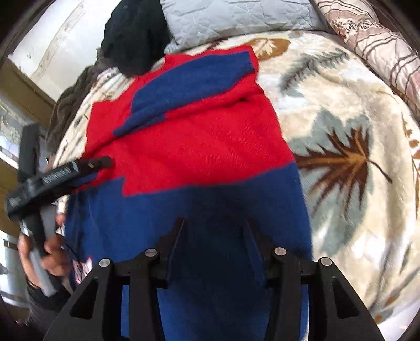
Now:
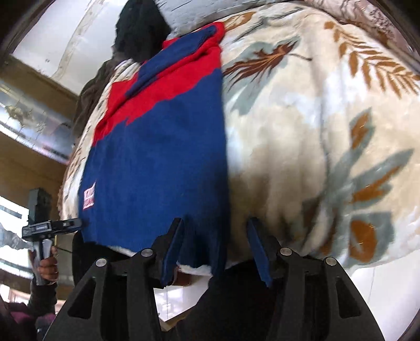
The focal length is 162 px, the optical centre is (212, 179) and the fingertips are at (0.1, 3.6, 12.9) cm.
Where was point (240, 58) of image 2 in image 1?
[315, 143]
